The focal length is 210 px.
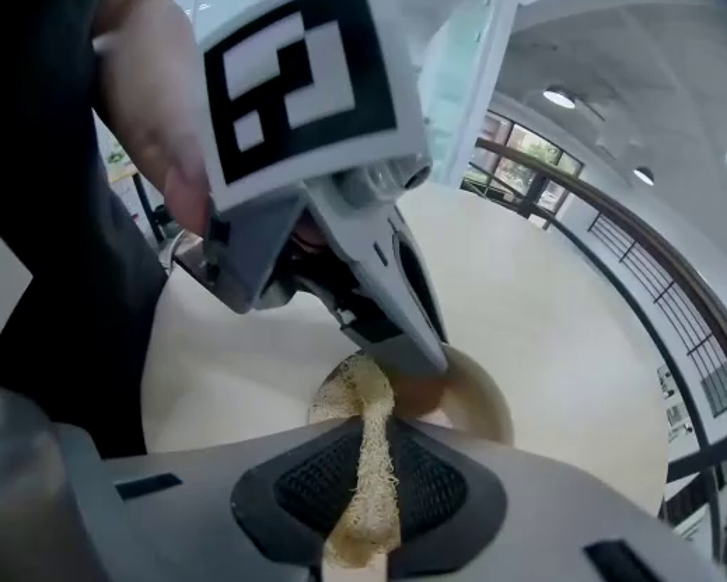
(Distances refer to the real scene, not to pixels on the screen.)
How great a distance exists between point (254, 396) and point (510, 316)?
1.032 ft

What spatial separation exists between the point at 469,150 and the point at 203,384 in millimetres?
1827

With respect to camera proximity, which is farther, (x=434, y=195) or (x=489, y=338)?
(x=434, y=195)

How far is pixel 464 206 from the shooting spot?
22.31 inches

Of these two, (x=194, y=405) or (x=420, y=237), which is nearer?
(x=194, y=405)

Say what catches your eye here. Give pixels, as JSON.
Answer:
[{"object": "scrubber", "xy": [360, 501]}]

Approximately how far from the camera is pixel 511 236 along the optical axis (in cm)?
47.1

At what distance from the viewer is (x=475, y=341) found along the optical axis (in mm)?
213

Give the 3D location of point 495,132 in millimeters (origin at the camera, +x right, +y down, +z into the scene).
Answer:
(2482, -3154, 3194)

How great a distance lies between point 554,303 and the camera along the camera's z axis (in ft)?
0.944

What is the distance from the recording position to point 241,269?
4.23 inches

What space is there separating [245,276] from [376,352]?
84mm

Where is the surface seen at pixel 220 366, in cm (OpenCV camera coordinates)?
(-13.4, 6.7, 16.9)

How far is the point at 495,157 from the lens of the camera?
11.702 ft

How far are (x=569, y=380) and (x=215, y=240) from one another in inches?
14.75

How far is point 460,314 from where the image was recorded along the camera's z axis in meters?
0.241

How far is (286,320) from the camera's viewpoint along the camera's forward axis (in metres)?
0.215

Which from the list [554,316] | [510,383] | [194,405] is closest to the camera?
[194,405]
